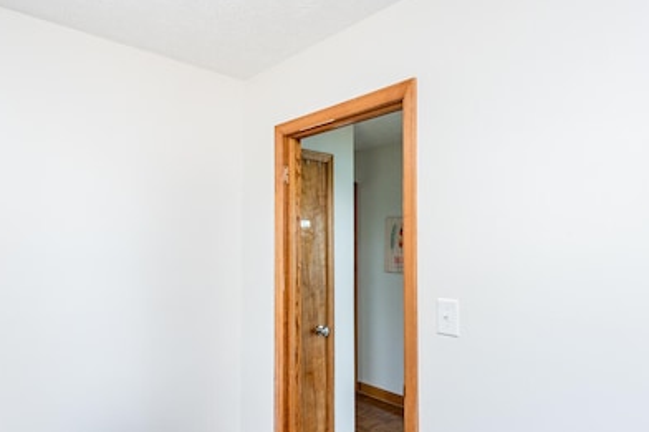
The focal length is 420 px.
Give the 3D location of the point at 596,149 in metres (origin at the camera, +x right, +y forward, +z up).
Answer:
(0.77, 1.36, 0.18)

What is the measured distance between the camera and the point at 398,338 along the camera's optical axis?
13.9ft

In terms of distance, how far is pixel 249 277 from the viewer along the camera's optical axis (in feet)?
8.22

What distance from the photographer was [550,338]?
1.37 m

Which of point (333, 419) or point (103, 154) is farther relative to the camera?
point (333, 419)

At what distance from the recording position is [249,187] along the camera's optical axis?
257 centimetres

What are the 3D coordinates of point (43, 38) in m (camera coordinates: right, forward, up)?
(-1.29, 1.88, 0.80)

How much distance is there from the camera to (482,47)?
1.63 m

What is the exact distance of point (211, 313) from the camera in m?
2.38

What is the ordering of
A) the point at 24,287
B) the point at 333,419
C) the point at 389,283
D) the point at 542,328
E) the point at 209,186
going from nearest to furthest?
the point at 542,328 < the point at 24,287 < the point at 209,186 < the point at 333,419 < the point at 389,283

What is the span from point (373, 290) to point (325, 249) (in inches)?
61.6

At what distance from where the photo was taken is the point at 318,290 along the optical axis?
3034 mm

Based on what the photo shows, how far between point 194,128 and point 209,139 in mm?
111

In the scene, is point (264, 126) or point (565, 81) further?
point (264, 126)

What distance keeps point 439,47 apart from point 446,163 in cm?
44

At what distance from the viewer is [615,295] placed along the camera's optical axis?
1.28m

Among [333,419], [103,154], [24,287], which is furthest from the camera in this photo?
[333,419]

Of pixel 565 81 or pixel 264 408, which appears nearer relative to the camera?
pixel 565 81

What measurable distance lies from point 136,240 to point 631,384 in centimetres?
204

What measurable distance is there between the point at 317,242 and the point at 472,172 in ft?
5.29

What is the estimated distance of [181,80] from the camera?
2.38 meters

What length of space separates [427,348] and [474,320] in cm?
21

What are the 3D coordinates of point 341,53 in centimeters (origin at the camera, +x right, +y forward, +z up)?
(6, 211, 74)
